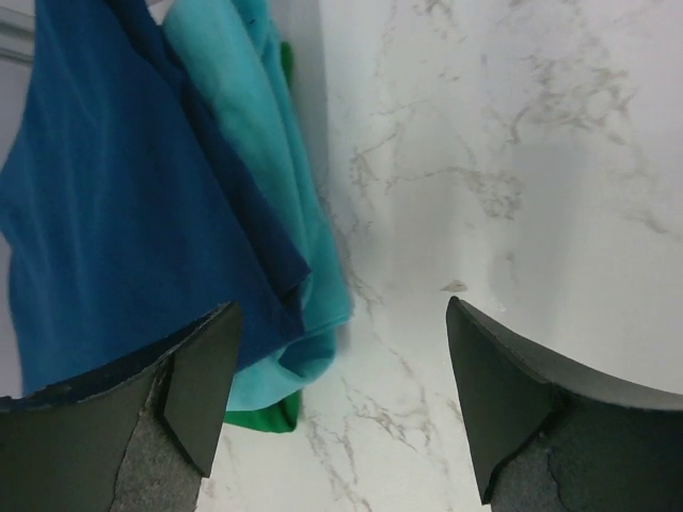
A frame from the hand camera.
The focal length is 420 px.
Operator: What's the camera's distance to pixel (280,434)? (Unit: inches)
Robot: 10.0 in
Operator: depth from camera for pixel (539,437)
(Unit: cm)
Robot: 7.8 cm
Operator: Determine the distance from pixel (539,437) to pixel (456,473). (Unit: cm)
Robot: 13.5 cm
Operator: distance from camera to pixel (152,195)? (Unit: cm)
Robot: 17.1 cm
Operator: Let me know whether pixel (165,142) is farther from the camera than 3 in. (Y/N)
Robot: Y
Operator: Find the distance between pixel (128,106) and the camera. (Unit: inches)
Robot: 6.6 in
